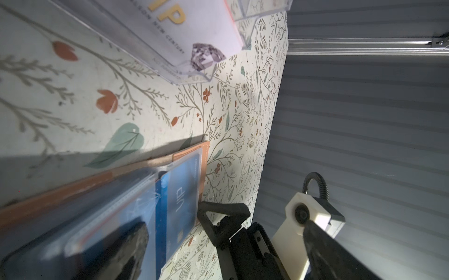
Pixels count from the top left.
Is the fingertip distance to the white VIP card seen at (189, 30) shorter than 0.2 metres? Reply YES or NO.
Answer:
YES.
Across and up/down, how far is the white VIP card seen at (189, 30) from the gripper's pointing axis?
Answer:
Left: 0.017 metres, up: 0.099 metres.
